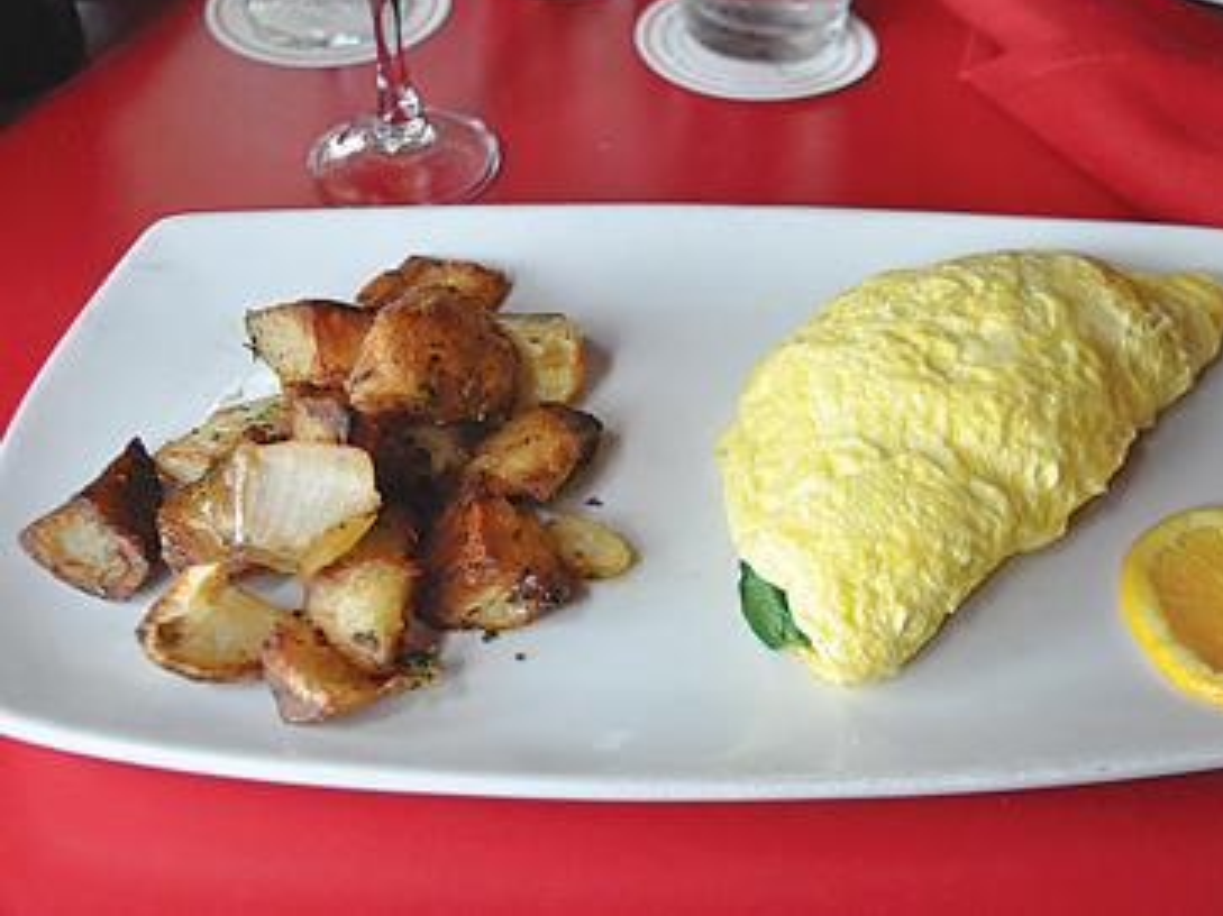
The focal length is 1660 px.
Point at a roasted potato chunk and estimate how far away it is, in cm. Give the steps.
Location: (436, 358)
Edges: (358, 362), (517, 358)
Size in the image = √((517 − 358)² + (362 − 358)²) = 159 px
Real size ≈ 3.9 cm
Distance from the camera = focal length × real size / size in the image = 1660 × 3.9 / 159 = 40.7 cm
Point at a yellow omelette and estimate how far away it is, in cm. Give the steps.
Location: (948, 436)
Edges: (759, 570), (1197, 274)
Size in the image = √((1197 − 759)² + (570 − 274)²) = 529 px
Real size ≈ 13.5 cm
Distance from the camera = focal length × real size / size in the image = 1660 × 13.5 / 529 = 42.4 cm
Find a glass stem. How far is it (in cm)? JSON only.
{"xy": [389, 38], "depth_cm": 58.4}
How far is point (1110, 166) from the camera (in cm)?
55.3
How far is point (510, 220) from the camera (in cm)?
49.2
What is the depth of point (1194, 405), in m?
0.462
